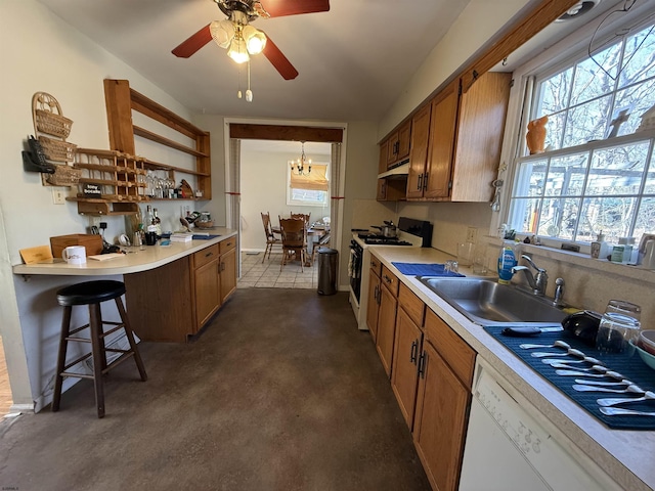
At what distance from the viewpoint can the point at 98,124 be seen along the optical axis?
2.04 meters

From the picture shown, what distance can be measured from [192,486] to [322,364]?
1135mm

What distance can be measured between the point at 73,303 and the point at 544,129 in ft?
9.23

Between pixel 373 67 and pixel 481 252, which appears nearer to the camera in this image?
pixel 481 252

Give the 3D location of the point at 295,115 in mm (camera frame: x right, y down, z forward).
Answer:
(-435, -1760, 3529)

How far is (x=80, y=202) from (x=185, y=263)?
0.83 m

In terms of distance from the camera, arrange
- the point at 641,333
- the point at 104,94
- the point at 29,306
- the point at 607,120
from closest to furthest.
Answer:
the point at 641,333
the point at 607,120
the point at 29,306
the point at 104,94

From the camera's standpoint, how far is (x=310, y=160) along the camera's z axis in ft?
20.4

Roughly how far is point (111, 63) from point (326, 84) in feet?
6.04

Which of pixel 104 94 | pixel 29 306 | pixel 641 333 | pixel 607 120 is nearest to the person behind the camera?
pixel 641 333

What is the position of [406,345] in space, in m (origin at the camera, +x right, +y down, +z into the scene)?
(0.48, 0.60, 1.58)

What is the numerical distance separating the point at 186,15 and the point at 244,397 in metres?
2.58

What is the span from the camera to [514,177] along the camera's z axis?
160 centimetres

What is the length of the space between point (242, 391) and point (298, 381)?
41cm

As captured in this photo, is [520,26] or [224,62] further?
[224,62]

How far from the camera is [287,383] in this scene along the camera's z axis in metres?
1.96

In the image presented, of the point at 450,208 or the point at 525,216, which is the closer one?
the point at 525,216

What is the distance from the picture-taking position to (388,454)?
4.67 feet

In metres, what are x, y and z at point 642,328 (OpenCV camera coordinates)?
(1.11, 0.29, 0.92)

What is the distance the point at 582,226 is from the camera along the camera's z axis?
124cm

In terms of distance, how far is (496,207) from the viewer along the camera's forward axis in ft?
5.50

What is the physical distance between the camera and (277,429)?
5.13ft

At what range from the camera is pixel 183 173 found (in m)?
3.31
